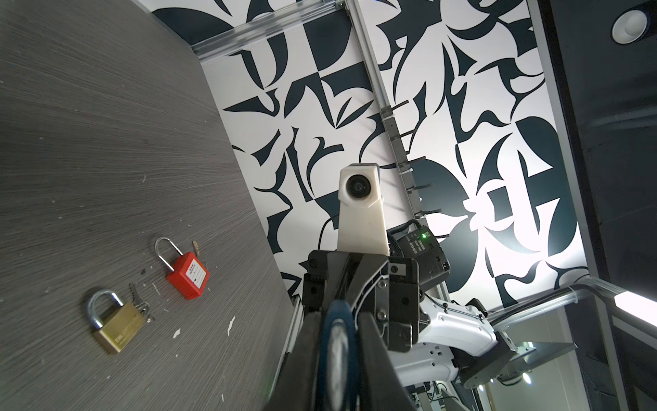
1. How far from the spot at column 146, row 370 is the spot at column 129, row 204, in centimetres? Digits only.
17
2. I want to know how far the spot at column 146, row 370 is from the camera. I need it in centimetres. Digits only.
23
3. which one closer to camera, the spot at column 248, row 100 or the spot at column 147, row 289?
spot at column 147, row 289
4. What is the true 3D distance from the spot at column 147, row 289 to the spot at column 507, row 254, in centimetres? Digits only.
91
5. Not the pixel distance, the real one: how far is the spot at column 248, row 100 from the spot at column 373, row 150, in centimetres? Digits only.
40
6. Tell me how far into the scene the spot at column 129, row 204 sits, measured from the camera. I need it in centimetres. Digits only.
28
7. What's the depth of the spot at column 373, row 150 in this frame, in centimetres? Digits only.
70
8. what is distance of the spot at column 242, row 302 to the camera
I need it in centimetres. Digits only.
44
